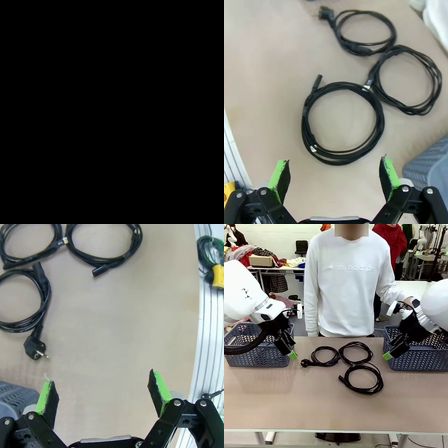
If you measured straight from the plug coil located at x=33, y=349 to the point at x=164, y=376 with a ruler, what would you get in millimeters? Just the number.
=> 261
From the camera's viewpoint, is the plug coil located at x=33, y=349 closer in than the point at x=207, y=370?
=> yes
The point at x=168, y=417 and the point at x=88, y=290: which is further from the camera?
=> point at x=88, y=290
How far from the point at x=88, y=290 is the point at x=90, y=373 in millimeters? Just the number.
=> 165
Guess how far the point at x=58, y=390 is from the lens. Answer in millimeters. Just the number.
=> 311
